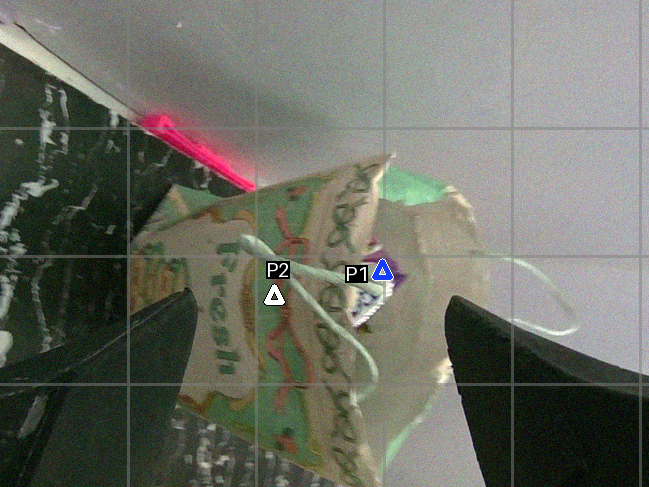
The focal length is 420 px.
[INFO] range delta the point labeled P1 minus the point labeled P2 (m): 0.090
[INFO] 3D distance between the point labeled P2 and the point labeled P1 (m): 0.115
